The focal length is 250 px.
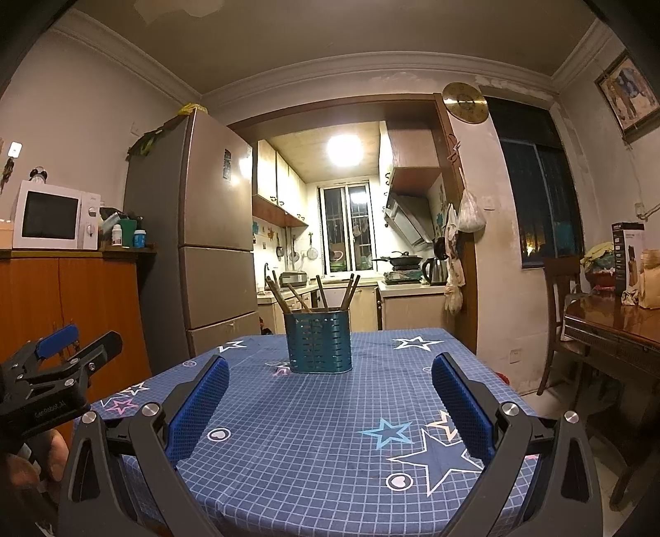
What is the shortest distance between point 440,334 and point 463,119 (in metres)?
1.474

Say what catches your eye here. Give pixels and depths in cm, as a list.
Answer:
- table [330, 413]: 36.3 cm

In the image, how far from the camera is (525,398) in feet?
4.047

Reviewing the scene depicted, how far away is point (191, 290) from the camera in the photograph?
0.940 metres

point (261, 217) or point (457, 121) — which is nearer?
point (457, 121)

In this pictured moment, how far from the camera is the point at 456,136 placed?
1305 mm

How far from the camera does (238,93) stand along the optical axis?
1524 millimetres

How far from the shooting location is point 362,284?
317.0cm

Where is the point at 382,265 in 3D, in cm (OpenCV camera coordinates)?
(75.3, -21.8, 358.2)

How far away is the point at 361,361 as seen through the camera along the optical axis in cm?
59.0

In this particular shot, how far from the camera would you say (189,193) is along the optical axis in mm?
929

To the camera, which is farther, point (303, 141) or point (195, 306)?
point (303, 141)

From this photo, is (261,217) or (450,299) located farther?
(261,217)

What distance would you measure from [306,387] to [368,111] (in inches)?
70.37

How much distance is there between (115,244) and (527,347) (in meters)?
2.321

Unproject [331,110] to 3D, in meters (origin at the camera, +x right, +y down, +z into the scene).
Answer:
(0.017, -1.186, 1.487)

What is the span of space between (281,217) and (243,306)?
6.216 ft

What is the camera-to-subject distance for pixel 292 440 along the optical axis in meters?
0.291
